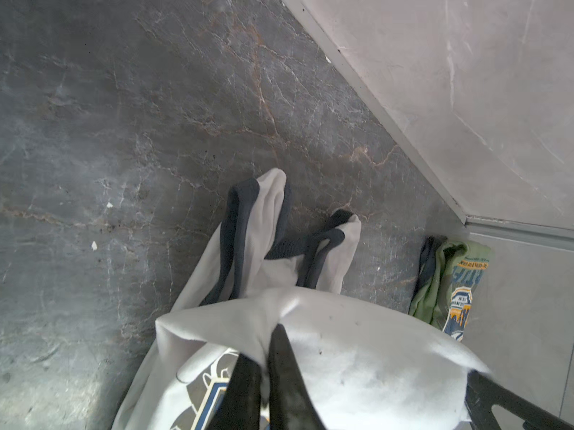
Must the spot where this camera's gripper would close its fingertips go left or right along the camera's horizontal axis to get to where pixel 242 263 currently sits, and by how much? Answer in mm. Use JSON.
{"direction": "left", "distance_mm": 24}

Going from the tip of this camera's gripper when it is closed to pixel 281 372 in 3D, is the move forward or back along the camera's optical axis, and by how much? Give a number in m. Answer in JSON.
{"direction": "back", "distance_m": 0.023}

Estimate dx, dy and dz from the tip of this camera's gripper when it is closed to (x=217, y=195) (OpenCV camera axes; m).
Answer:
(-0.045, -0.063, 0.084)

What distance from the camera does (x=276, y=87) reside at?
20.2 cm

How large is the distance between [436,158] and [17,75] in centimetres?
48.8

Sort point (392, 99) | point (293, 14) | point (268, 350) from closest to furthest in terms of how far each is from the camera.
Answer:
point (268, 350)
point (293, 14)
point (392, 99)

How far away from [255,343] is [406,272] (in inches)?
15.01

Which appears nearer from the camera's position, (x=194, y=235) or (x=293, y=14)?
(x=194, y=235)

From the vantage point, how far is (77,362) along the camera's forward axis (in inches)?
5.30

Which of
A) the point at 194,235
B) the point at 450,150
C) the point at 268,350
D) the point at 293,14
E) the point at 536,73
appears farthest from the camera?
the point at 450,150

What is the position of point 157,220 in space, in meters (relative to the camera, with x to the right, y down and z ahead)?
(-0.087, 0.003, 0.154)

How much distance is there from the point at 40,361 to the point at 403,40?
14.37 inches

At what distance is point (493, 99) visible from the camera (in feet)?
0.94

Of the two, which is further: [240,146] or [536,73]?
[536,73]

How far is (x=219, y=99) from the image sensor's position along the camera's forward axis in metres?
0.17

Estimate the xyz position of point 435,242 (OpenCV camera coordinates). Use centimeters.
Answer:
(25.2, 4.3, 44.2)

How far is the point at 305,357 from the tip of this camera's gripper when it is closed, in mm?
23

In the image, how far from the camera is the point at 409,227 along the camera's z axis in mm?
392

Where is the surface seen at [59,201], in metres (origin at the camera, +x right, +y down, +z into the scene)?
(-0.125, -0.007, 0.120)

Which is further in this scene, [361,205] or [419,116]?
[419,116]

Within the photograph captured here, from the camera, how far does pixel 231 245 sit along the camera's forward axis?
17.6 cm

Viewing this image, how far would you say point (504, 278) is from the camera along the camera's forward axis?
1.938 ft

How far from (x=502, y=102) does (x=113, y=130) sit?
38.0cm

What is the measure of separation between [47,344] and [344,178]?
27.1 centimetres

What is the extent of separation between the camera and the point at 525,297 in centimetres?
56.3

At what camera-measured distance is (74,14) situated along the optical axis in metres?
0.11

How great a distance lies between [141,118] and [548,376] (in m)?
0.77
